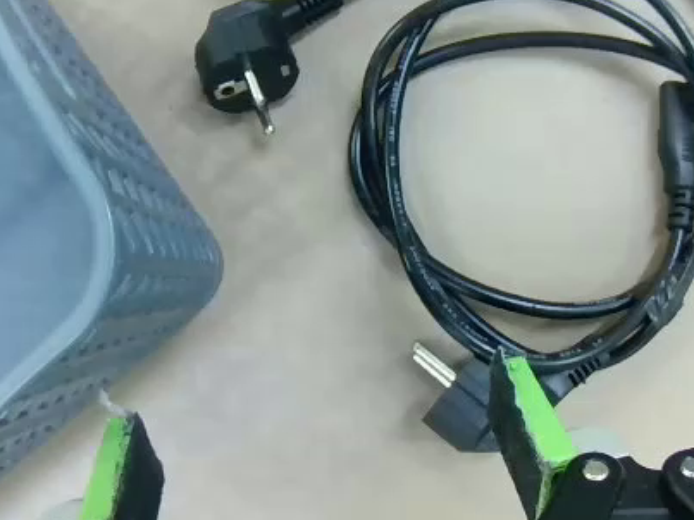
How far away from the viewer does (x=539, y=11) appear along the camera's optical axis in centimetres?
24.1

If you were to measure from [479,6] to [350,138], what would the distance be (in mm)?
80

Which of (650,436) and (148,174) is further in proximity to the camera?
(650,436)

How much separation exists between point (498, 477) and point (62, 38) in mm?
244

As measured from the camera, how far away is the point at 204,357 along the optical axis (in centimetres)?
24.5

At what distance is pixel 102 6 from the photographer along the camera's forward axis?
25.5cm

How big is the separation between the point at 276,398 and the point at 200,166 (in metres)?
0.10

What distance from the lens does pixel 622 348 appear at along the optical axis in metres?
0.22

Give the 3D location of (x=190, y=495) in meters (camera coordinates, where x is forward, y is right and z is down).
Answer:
(0.244, -0.065, 0.099)

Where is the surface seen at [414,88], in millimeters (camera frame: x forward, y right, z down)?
(243, 27, -68)

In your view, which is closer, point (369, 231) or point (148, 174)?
point (148, 174)

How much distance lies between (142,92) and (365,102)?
9.8 centimetres

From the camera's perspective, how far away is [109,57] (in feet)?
0.83

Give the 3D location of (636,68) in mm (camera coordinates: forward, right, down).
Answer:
(237, 123, -80)

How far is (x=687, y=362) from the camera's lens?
9.09 inches

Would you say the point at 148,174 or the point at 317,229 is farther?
the point at 317,229

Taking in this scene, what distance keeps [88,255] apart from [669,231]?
24.1 cm

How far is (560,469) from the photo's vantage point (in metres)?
0.10

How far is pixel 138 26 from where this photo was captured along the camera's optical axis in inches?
9.96

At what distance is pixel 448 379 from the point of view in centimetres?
22.9

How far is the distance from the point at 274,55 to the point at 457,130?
3.03 inches
